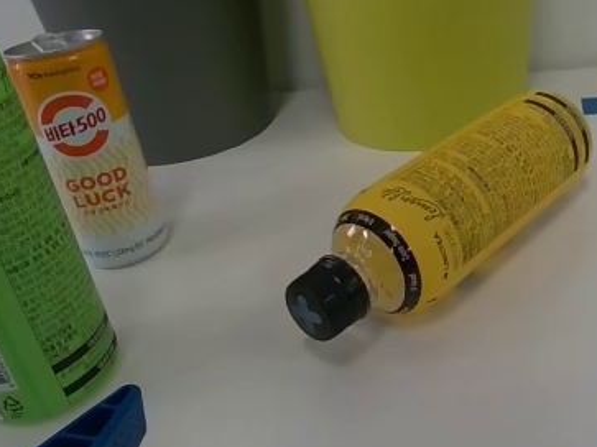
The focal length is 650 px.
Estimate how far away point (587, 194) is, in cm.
39.9
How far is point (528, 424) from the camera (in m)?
0.25
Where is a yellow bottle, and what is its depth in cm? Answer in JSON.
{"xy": [418, 232], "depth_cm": 28.2}
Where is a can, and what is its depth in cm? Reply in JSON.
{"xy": [73, 97], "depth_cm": 33.8}
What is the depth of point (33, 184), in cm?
25.3
